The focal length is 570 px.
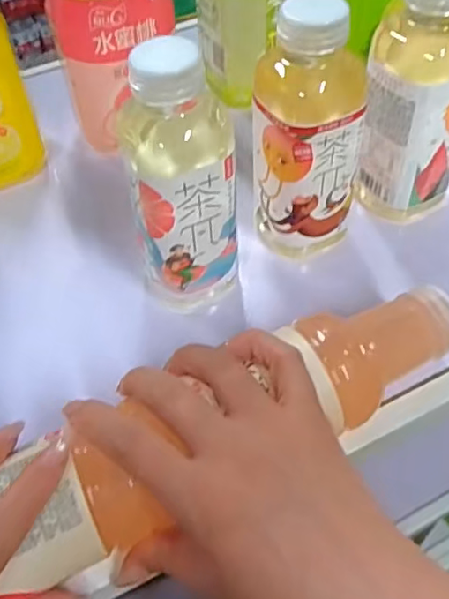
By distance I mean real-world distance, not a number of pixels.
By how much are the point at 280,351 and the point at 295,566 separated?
0.09 meters

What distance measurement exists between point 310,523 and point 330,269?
23.1 cm

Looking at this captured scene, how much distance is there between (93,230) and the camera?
46.3 centimetres

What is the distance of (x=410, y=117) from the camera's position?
0.36 metres

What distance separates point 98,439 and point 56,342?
0.14 metres

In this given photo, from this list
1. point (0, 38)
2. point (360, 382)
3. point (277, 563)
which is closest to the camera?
point (277, 563)

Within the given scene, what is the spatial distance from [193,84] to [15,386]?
225 mm

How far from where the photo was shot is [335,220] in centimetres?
40.7

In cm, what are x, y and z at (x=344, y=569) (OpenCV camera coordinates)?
(4.4, 9.8, 24.5)

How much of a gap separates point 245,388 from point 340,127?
16.3 cm

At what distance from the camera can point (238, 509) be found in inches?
9.96

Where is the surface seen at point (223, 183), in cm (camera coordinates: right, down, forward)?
(-0.1, -6.9, 33.0)

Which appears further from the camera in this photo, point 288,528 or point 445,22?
point 445,22

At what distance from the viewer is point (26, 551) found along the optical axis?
0.876 ft

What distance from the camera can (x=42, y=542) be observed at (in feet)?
0.90

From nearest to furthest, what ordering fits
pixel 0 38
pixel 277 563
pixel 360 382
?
pixel 277 563, pixel 360 382, pixel 0 38

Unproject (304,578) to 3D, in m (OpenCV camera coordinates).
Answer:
(0.029, 0.101, 0.243)

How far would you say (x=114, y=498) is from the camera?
28.9 cm

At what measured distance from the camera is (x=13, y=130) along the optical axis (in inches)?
17.36

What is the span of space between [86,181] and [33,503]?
295 millimetres

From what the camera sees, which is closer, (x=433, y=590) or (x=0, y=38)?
(x=433, y=590)

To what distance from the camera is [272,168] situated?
36.8 centimetres

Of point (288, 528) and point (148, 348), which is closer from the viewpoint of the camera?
point (288, 528)
